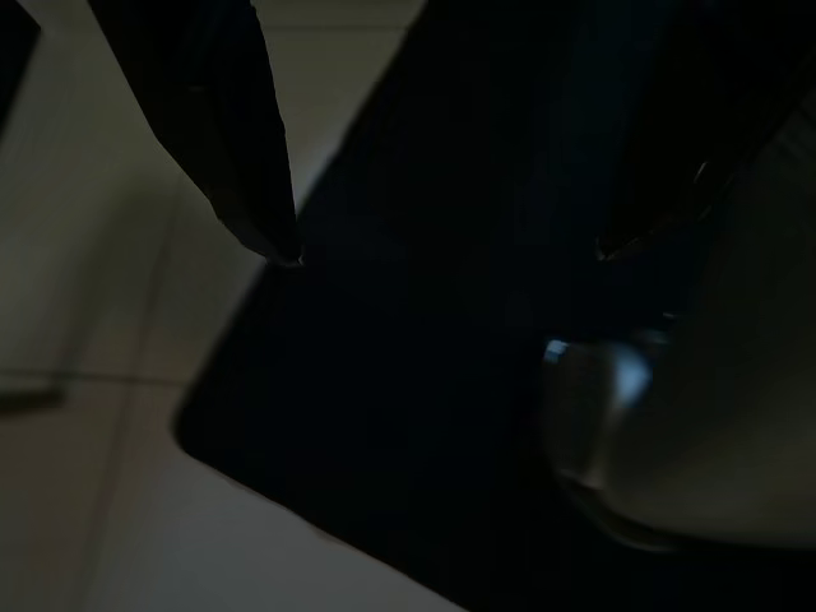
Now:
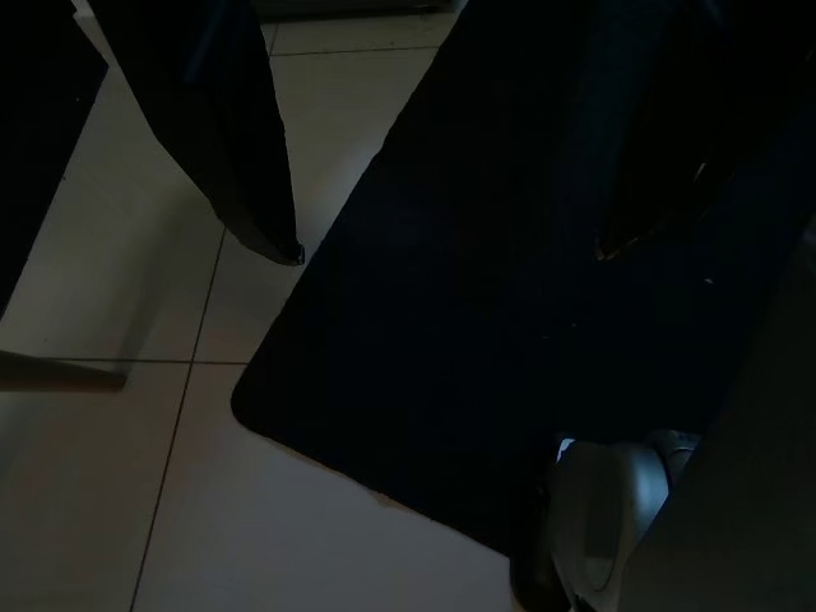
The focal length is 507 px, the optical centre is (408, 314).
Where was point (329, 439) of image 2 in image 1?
[272, 470]
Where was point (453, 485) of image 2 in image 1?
[394, 523]
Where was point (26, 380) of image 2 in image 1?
out of view
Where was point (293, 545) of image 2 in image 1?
[233, 578]
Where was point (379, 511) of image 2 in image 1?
[319, 547]
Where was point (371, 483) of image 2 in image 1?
[313, 518]
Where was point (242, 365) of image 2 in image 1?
[182, 386]
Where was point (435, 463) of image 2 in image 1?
[377, 500]
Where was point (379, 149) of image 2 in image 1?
[337, 149]
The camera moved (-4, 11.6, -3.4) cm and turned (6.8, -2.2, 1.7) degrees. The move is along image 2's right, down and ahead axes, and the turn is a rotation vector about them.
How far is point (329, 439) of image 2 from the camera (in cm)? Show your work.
In image 1: (272, 470)
Lens distortion: small
Corrected for the turn = (272, 470) rotated by (-6.8, 2.2, -1.7) degrees = (293, 541)
Disparity in y = 541 - 439 = 102 px
Pixels from centre = 541 - 314 = 227 px
Depth = (focal length · move down - pixels from centre · move ahead) / disparity = (507 · 11.6 - 227 · (-3.4)) / 102 = (5881.2 - (-771.8)) / 102 = 6653 / 102 = 65.2 cm
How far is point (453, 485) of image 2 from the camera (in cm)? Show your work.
In image 1: (394, 523)
Lens distortion: small
Corrected for the turn = (394, 523) rotated by (-6.8, 2.2, -1.7) degrees = (421, 597)
Disparity in y = 597 - 485 = 112 px
Pixels from centre = 597 - 314 = 283 px
Depth = (focal length · move down - pixels from centre · move ahead) / disparity = (507 · 11.6 - 283 · (-3.4)) / 112 = (5881.2 - (-962.2)) / 112 = 6843.4 / 112 = 61.1 cm
